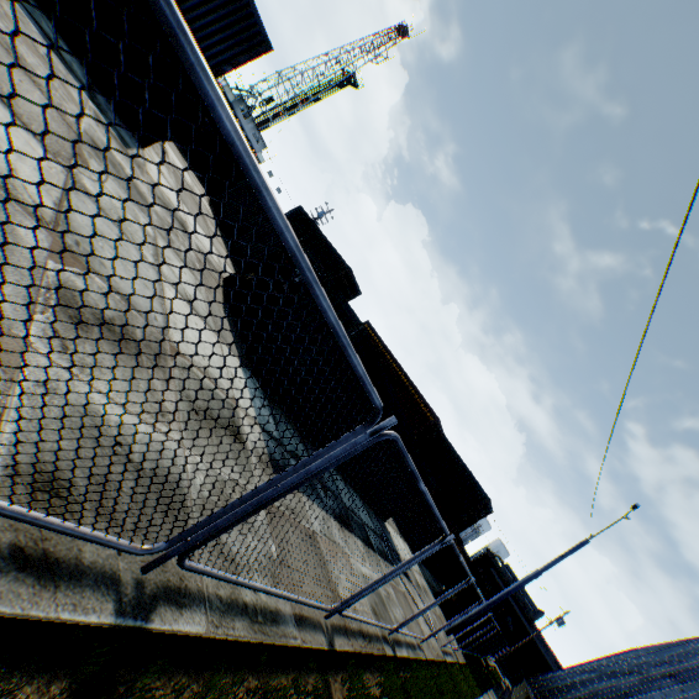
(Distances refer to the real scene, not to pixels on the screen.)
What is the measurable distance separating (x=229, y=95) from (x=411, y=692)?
60881 mm

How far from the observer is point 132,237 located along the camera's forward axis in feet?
23.1

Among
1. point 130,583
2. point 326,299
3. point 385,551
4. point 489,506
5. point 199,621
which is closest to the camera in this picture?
point 326,299

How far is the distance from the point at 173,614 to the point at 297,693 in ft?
7.49

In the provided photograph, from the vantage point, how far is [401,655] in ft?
28.6

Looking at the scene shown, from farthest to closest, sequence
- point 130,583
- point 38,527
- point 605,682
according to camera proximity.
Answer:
point 605,682
point 130,583
point 38,527

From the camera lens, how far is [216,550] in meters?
4.15

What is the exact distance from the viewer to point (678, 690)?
6485 millimetres

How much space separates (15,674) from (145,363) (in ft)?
10.6

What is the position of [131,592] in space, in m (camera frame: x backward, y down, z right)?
(-2.86, 1.70, -1.52)

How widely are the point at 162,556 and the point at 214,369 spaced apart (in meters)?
4.51

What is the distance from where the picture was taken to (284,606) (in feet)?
15.9

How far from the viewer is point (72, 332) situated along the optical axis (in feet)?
12.7

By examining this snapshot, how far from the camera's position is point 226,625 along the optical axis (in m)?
3.64

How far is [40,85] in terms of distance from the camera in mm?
6824

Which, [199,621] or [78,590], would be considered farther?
[199,621]

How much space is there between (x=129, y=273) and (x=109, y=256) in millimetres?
388

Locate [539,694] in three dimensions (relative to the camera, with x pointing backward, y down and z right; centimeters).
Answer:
(-1317, 1155, 638)

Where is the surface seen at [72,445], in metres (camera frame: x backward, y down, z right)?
(-3.09, 0.72, -2.09)

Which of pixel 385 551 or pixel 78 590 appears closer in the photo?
pixel 78 590

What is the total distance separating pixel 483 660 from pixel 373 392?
37.2 metres

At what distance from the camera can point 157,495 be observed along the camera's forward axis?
3.73m

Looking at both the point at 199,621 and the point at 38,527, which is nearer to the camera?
the point at 38,527
